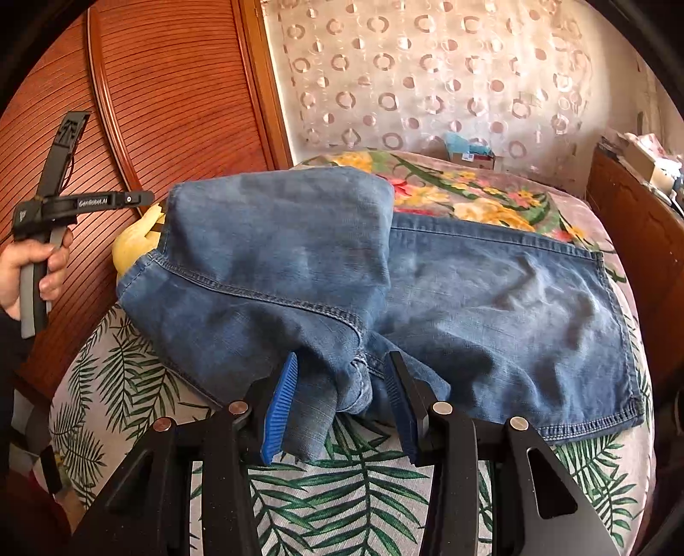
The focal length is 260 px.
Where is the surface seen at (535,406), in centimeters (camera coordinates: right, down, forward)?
(12.7, 7.5, 12.4)

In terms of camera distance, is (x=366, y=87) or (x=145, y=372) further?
(x=366, y=87)

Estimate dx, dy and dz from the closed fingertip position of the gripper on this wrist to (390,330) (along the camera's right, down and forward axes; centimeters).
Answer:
(3.6, -0.8, 5.7)

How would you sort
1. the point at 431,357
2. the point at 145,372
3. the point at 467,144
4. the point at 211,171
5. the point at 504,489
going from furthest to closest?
1. the point at 467,144
2. the point at 211,171
3. the point at 145,372
4. the point at 431,357
5. the point at 504,489

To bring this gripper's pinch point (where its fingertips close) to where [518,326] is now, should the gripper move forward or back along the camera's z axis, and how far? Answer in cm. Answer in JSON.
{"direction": "forward", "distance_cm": 4.3}

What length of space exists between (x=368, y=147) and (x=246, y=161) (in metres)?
1.09

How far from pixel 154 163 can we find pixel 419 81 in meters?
1.60

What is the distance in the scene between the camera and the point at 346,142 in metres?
1.79

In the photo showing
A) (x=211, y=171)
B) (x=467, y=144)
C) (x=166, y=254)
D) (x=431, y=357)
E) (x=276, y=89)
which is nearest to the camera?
(x=431, y=357)

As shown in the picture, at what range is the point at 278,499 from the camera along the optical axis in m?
0.12

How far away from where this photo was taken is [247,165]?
1.03 metres

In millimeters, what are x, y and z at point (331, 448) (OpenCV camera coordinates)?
(-5, 100, 149)

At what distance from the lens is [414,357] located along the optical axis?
6.52 inches

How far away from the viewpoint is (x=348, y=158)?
111.2cm

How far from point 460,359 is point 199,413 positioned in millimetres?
196

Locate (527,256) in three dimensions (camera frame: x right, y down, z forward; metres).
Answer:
(0.199, -0.037, 0.229)

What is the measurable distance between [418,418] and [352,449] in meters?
0.10

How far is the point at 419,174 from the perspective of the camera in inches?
39.59

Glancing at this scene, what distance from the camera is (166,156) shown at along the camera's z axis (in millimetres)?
666

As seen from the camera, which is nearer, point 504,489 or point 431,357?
point 504,489

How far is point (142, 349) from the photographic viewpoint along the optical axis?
0.23 meters

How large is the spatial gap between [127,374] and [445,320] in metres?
0.31

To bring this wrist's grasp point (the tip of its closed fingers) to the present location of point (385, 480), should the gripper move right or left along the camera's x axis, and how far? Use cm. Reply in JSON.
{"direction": "right", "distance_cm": 2.6}

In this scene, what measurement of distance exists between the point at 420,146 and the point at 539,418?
189.0 centimetres

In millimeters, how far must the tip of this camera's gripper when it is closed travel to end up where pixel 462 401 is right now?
83

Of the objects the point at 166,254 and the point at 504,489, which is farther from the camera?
the point at 166,254

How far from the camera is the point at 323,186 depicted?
0.829 ft
